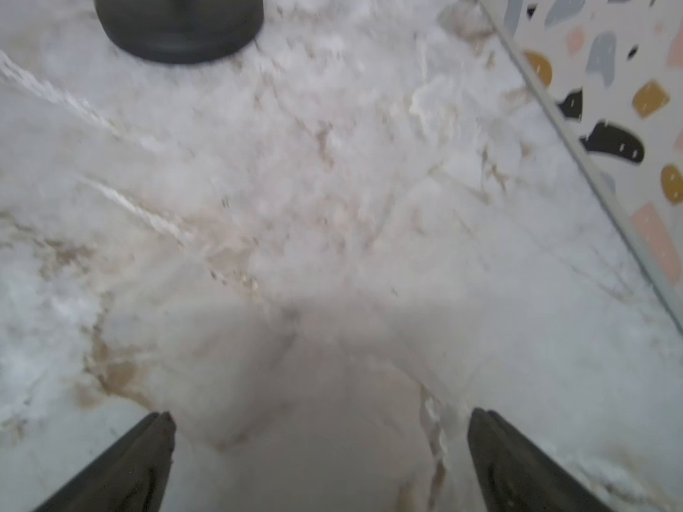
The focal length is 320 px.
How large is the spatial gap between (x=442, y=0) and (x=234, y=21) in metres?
0.192

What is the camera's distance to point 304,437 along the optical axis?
5.05 inches

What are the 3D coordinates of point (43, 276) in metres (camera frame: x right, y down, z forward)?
(-0.131, 0.008, 0.132)

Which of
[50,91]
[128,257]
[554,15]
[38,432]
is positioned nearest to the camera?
[38,432]

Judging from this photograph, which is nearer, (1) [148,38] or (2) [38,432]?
(2) [38,432]

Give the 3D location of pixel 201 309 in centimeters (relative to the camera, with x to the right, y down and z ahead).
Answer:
(-6.3, 2.2, 13.9)

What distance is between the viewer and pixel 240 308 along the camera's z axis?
14.3 centimetres

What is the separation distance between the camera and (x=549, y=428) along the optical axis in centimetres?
14.7

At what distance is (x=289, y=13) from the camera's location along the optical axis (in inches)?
9.27

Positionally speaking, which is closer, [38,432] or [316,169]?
[38,432]

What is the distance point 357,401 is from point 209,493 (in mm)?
63

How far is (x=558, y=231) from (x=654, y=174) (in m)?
0.128

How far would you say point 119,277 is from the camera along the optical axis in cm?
13.7

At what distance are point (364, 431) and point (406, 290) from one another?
63 millimetres

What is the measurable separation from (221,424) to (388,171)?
5.84 inches

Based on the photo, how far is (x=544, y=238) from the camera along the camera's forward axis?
0.627 ft

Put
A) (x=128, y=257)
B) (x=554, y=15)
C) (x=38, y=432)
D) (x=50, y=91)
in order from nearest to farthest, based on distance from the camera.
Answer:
(x=38, y=432), (x=128, y=257), (x=50, y=91), (x=554, y=15)

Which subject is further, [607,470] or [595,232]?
[595,232]

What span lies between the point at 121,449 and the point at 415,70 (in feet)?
0.841

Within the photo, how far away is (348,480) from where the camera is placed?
0.412 ft

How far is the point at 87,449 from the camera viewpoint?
11.2 centimetres

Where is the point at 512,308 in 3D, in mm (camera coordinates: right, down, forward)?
(87, 25, 169)

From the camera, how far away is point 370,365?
0.473 ft
